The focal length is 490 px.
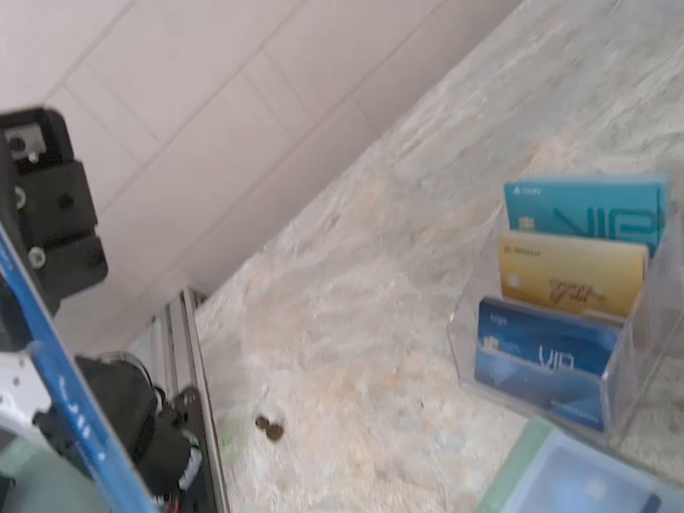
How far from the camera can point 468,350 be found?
351mm

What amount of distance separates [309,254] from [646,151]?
328 mm

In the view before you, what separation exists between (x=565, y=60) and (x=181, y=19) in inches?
16.70

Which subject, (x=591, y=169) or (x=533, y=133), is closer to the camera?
(x=591, y=169)

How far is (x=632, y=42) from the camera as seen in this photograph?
501 millimetres

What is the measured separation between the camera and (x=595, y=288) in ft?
1.001

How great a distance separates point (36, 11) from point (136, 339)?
1.385 ft

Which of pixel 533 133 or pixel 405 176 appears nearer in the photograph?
pixel 533 133

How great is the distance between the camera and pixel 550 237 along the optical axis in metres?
0.320

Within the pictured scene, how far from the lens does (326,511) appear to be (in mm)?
361

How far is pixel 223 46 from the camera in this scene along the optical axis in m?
0.622

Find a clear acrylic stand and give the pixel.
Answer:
(661, 296)

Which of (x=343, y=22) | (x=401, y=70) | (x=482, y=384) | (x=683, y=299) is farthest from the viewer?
(x=401, y=70)

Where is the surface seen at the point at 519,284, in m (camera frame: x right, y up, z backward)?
(0.114, -0.020, -0.344)

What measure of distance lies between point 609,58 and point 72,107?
0.579m

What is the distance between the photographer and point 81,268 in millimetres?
193

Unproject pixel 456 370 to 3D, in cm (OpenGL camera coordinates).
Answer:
(8.2, -8.2, -37.9)

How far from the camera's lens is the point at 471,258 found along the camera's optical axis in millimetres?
441
